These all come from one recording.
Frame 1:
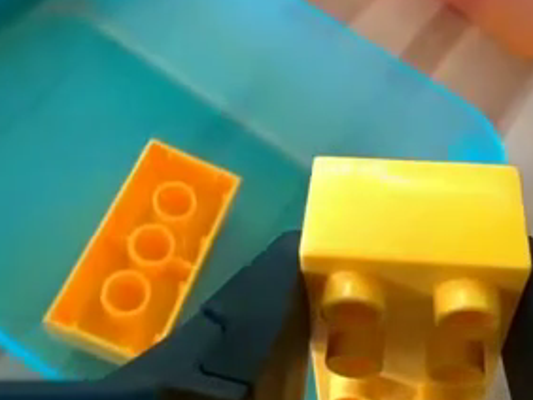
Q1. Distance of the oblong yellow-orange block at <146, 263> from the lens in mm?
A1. approximately 180 mm

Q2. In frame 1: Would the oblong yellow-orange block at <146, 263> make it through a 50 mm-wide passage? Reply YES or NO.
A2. YES

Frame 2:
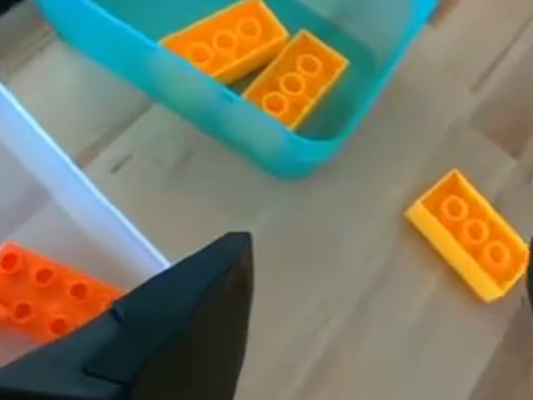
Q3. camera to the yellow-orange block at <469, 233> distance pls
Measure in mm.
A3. approximately 328 mm

